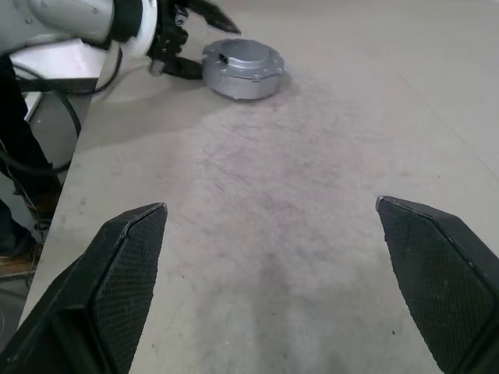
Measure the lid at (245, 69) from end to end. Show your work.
Physical span ≈ 8.8 cm
Endpoints: (203, 69), (284, 69)
Span in pixels = 284 − 203 = 81 px
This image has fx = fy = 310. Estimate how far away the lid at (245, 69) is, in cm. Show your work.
Depth = focal length × physical span / span in pixels = 310 × 8.8 / 81 = 33.7 cm
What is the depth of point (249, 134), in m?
0.304
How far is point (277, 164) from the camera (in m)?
0.277
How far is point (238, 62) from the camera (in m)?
0.318
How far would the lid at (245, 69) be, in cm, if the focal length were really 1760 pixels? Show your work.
Depth = focal length × physical span / span in pixels = 1760 × 8.8 / 81 = 191.2 cm
